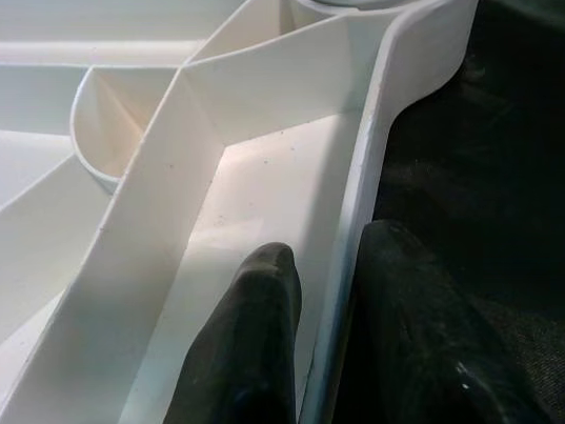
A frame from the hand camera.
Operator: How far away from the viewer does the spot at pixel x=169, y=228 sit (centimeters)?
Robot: The depth is 13.7 centimeters.
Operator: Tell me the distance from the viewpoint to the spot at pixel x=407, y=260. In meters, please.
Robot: It's about 0.075 meters away.
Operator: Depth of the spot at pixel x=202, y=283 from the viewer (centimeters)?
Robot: Close to 13.2 centimeters.
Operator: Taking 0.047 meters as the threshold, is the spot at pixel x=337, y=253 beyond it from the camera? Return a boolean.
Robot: True
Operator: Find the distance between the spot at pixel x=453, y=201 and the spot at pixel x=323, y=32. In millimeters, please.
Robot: Best guess: 60 millimeters.
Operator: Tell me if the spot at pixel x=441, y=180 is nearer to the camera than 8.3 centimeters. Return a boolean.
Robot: False
